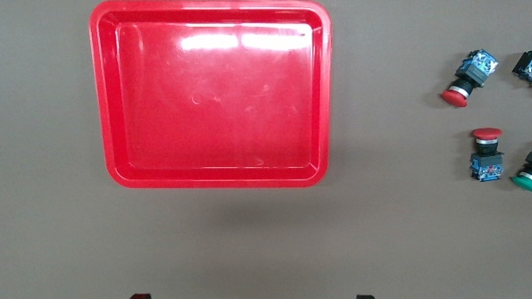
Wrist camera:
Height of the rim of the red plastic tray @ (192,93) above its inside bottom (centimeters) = 2.7 cm
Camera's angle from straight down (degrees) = 11 deg
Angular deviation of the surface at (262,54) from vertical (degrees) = 90 deg
